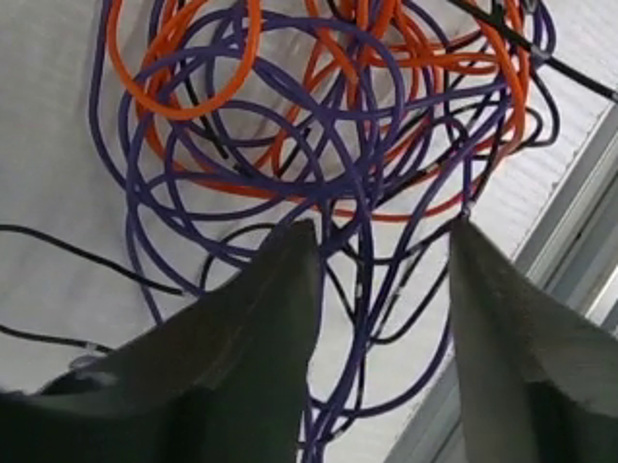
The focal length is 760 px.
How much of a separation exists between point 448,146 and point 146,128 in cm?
7.9

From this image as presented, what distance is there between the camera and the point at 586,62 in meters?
0.210

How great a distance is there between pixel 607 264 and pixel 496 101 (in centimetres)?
8.9

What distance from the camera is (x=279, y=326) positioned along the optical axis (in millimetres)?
95

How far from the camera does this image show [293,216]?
195mm

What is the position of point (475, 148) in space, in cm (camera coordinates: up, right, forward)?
(2.2, 4.3, 19.8)

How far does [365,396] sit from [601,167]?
0.103 meters

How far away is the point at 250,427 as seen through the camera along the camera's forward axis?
0.248 feet

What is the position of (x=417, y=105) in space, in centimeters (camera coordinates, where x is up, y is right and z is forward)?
(3.1, 2.5, 18.1)

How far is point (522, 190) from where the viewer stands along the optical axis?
0.222 meters

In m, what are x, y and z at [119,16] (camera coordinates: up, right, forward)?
(0.048, -0.043, 0.166)

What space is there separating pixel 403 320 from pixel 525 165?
0.059m

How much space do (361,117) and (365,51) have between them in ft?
0.061

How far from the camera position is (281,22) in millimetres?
160

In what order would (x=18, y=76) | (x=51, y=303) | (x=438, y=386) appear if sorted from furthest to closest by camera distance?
(x=438, y=386), (x=51, y=303), (x=18, y=76)

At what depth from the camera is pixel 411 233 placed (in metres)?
0.207

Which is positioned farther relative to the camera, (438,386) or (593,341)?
(438,386)

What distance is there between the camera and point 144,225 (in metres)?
0.189

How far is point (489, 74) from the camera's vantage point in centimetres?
19.2

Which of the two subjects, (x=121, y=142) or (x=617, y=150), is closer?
(x=121, y=142)

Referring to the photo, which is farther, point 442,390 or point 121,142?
point 442,390

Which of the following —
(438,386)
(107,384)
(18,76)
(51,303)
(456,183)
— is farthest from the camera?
(438,386)

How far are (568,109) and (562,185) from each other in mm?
25
